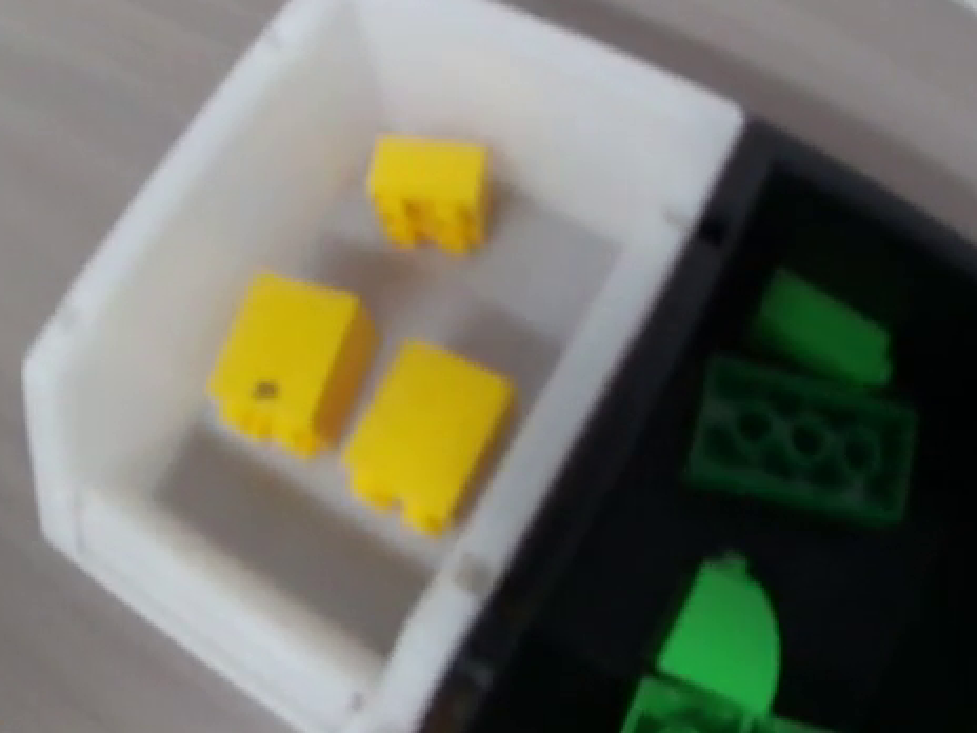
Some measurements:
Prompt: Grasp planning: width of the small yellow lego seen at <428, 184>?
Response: 34 millimeters

